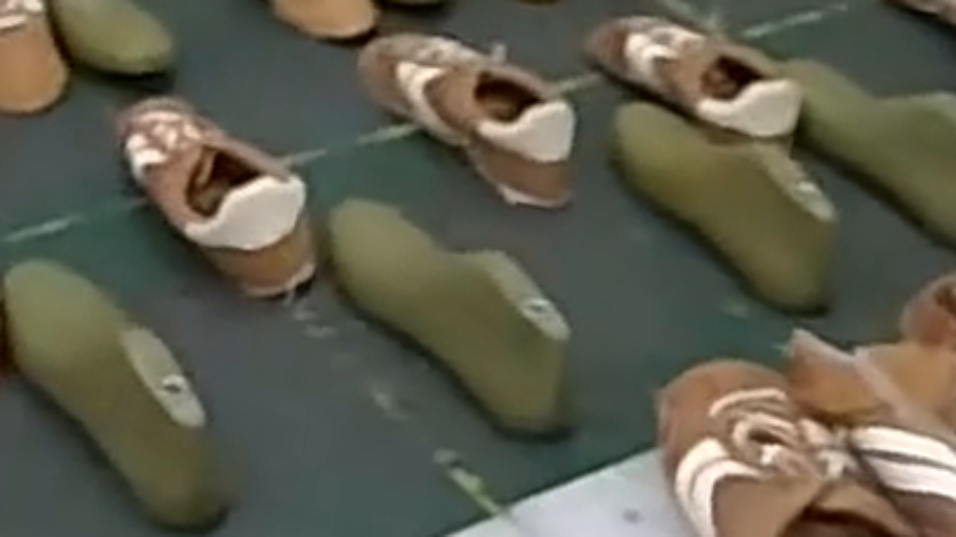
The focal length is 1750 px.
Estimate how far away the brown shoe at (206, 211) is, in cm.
122.8
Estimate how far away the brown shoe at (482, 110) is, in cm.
135.3
